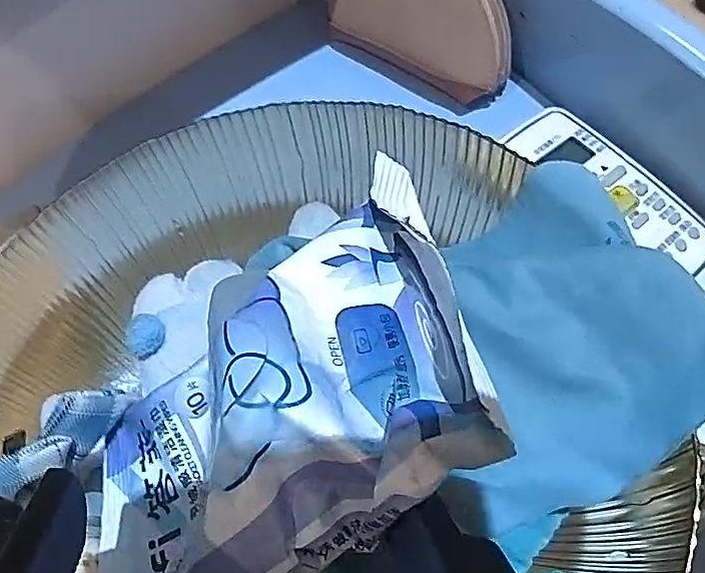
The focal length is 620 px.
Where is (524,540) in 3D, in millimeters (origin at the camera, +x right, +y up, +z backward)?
(47, -64, -147)

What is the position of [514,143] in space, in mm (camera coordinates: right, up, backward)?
(75, 64, -270)

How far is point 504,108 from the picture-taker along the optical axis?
0.982 ft

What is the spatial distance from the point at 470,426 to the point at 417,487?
1.4 centimetres

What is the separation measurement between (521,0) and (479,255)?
0.160 m

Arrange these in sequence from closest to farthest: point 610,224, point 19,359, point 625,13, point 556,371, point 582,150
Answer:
point 556,371
point 610,224
point 625,13
point 19,359
point 582,150

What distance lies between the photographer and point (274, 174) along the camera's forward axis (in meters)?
0.254

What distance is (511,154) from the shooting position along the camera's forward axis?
198 mm

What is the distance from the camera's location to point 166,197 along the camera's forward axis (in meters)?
0.254

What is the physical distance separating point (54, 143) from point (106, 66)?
0.064 meters

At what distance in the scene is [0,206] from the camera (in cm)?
35.4

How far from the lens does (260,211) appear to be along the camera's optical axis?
0.263m

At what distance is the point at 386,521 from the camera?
0.332ft

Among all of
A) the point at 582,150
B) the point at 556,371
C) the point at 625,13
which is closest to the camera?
the point at 556,371

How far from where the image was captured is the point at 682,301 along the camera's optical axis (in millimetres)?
158

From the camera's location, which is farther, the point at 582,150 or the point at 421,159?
the point at 582,150

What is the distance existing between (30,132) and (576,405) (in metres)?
0.352

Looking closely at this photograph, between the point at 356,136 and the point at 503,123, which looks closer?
the point at 356,136

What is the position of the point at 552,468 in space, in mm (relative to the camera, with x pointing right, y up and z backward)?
(52, -44, -146)

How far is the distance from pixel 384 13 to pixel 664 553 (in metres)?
0.271

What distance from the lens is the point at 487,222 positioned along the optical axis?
20.7cm

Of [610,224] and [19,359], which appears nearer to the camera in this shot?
[610,224]
